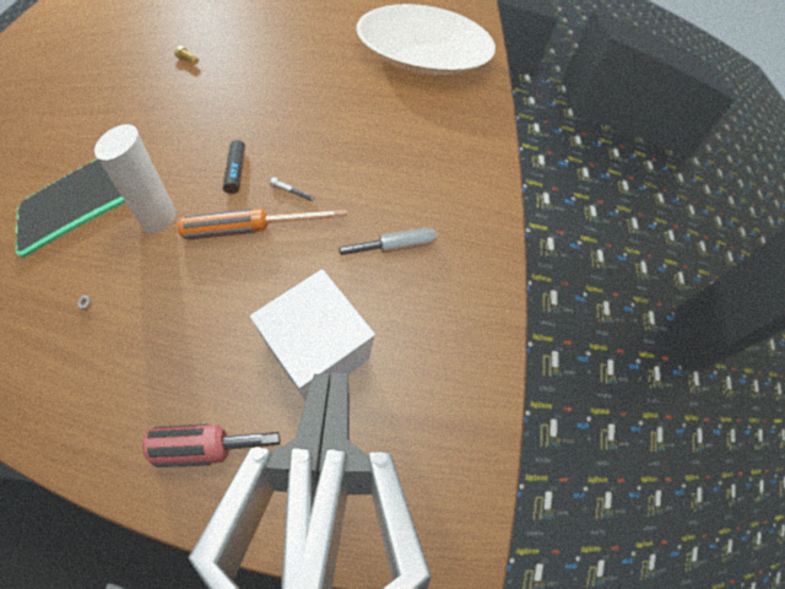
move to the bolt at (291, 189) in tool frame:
left 4.7cm, up 3.9cm and forward 17.5cm
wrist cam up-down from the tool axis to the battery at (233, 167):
up 5.8cm
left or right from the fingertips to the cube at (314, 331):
left
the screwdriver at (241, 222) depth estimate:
27.6cm
